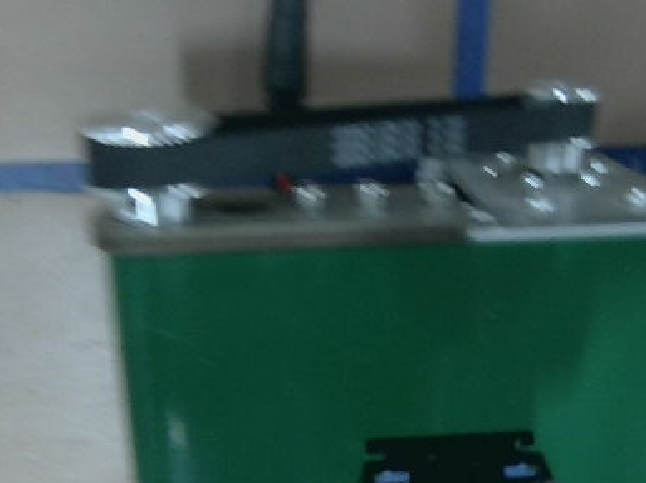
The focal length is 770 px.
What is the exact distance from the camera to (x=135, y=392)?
179 mm

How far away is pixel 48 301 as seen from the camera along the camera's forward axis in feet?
0.806

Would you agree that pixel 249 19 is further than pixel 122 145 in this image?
Yes

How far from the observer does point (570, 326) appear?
178 mm

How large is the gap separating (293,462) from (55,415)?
10.9 centimetres

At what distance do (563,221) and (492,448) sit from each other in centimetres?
5.4

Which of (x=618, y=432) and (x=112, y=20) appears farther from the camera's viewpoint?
(x=112, y=20)

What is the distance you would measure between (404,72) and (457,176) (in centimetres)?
4.3

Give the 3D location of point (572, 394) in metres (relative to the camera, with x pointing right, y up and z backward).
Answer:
(0.061, -0.038, -0.184)

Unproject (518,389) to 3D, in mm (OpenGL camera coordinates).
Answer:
(47, -36, -182)

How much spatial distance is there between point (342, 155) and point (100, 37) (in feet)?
0.288

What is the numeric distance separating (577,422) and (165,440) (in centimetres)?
10.0

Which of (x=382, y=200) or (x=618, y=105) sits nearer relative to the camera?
(x=382, y=200)

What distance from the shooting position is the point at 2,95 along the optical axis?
22.4cm

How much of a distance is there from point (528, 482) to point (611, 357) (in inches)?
2.05

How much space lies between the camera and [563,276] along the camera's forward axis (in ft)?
0.570

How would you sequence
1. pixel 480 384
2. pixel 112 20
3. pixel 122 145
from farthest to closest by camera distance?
pixel 112 20 > pixel 480 384 > pixel 122 145

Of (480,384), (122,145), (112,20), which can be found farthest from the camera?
(112,20)

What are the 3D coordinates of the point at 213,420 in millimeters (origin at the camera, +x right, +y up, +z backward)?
(-25, -42, -181)

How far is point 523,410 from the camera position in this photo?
18.4 cm

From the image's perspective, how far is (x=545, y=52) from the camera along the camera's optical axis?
228 millimetres

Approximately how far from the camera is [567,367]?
0.181 meters

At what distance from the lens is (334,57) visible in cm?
22.5
